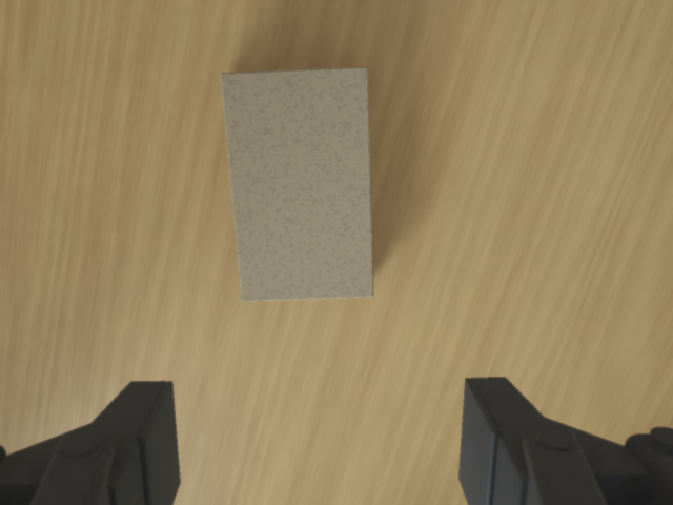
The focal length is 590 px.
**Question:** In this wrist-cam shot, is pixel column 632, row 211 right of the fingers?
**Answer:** yes

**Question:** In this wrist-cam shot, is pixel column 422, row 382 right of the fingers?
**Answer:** yes

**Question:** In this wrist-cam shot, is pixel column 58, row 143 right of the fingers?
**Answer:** no

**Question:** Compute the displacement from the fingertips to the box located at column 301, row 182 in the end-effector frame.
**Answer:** I'd say 0.8 cm to the left, 1.5 cm up and 18.5 cm forward.

